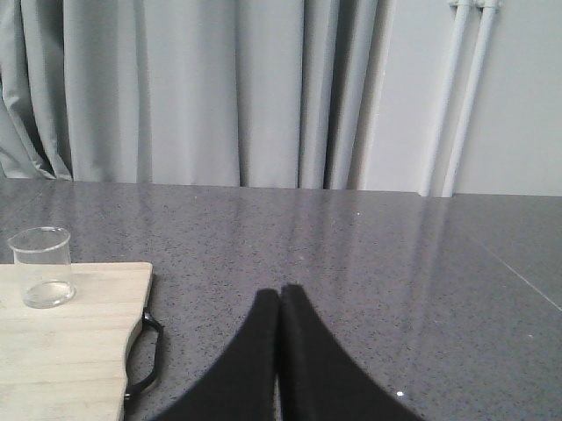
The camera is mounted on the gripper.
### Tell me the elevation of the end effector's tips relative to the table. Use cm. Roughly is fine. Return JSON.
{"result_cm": 20}

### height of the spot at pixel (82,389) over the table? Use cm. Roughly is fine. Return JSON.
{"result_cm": 2}

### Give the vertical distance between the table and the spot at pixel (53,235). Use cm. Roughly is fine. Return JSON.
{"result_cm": 8}

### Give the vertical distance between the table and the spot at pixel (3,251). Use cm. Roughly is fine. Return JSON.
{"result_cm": 0}

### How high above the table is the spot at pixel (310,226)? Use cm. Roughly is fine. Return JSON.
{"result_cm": 0}

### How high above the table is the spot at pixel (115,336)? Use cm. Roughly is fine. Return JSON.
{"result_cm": 2}

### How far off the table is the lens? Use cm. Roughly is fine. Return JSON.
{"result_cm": 27}

